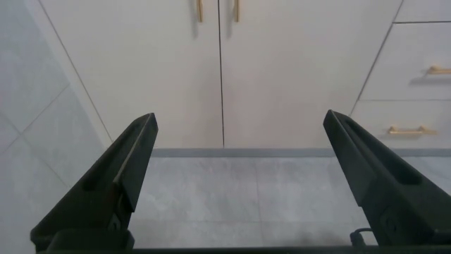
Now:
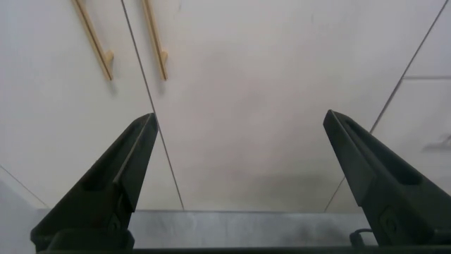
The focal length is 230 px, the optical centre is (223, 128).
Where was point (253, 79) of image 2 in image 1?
[291, 22]
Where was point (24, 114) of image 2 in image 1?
[134, 49]
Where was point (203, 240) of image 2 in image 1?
[234, 174]
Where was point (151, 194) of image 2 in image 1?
[201, 126]
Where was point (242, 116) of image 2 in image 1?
[281, 51]
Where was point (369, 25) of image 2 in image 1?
out of view
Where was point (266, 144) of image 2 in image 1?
[293, 76]
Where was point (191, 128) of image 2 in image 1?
[245, 61]
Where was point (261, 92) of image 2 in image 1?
[295, 31]
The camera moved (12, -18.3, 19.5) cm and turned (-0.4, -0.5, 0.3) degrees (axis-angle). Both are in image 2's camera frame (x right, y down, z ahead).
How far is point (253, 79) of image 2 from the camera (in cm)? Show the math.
Match in image 1: (291, 22)
Lens distortion: small
With the camera's turn undone = (291, 22) rotated by (0.4, 0.5, -0.3) degrees = (293, 19)
Disparity in y = 19 − 79 = -60 px
Pixels from centre = 19 − 128 = -109 px
Depth = (focal length × move down − pixels from centre × move ahead) / disparity = (230 × (-18.3) − (-109) × 19.5) / (-60) = (-4209 − (-2125.5)) / (-60) = -2083.5 / (-60) = 34.7 cm
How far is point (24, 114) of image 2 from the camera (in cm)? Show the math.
Match in image 1: (134, 49)
Lens distortion: small
With the camera's turn undone = (134, 49) rotated by (0.4, 0.5, -0.3) degrees = (136, 48)
Disparity in x = 136 − 24 = 112 px
Pixels from centre = 136 − 223 = -87 px
Depth = (focal length × move right − pixels from centre × move ahead) / disparity = (230 × 12 − (-87) × 19.5) / 112 = (2760 − (-1696.5)) / 112 = 4456.5 / 112 = 39.8 cm
